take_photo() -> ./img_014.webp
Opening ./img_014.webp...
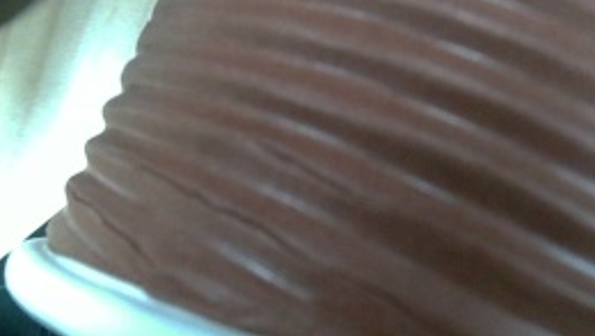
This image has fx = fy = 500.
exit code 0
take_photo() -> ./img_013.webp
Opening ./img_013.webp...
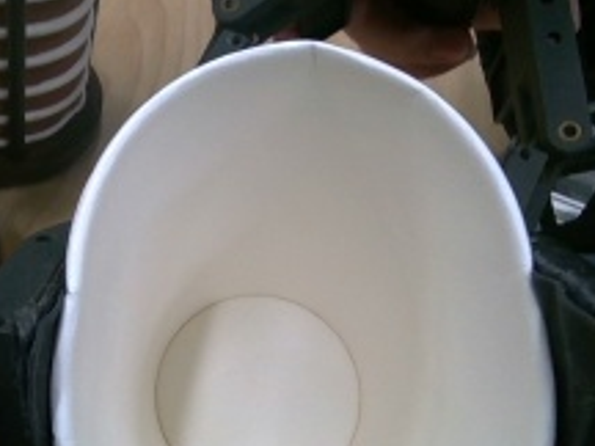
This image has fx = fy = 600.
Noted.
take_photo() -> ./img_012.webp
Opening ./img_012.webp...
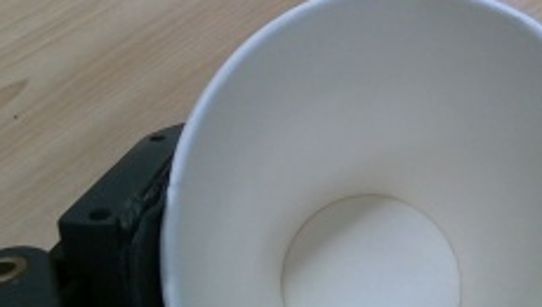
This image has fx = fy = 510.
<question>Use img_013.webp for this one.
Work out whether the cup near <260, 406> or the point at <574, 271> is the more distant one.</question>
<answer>The cup near <260, 406> is more distant.</answer>
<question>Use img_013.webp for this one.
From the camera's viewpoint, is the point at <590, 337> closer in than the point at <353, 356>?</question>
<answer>Yes</answer>
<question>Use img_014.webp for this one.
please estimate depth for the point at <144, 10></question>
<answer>15.6cm, roughly.</answer>
